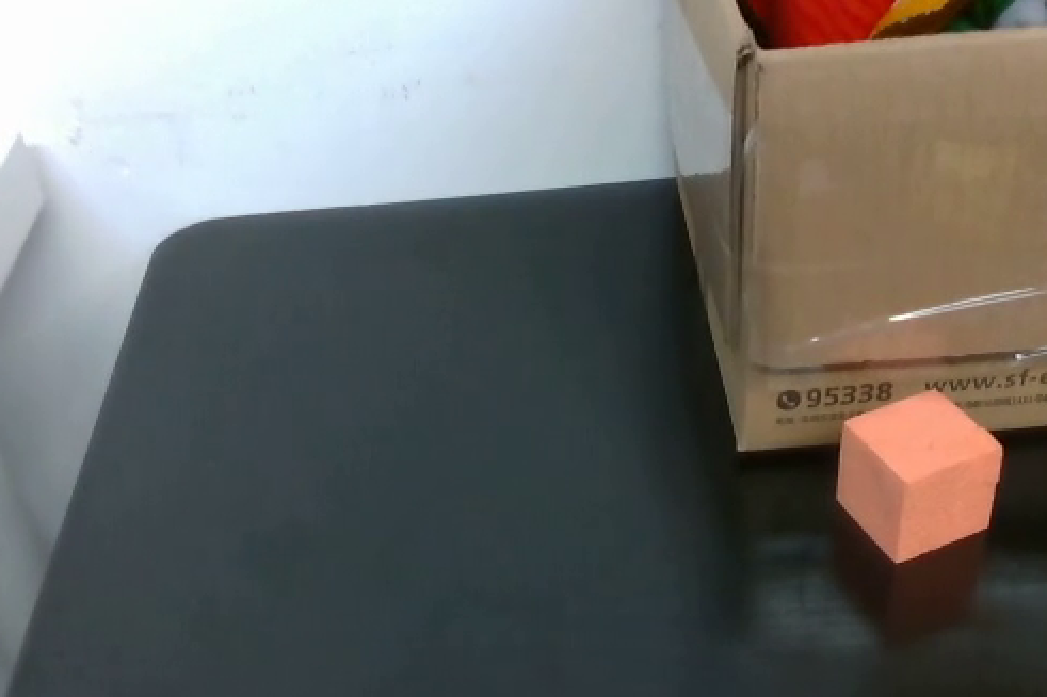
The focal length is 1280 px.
If only the left half of the picture were blacked out, would the orange block at column 917, row 461 be mostly blacked out too?
Answer:
no
If this photo were printed and then turned round through a full circle, which side would the orange block at column 917, row 461 be on, right or left?
Answer:
right
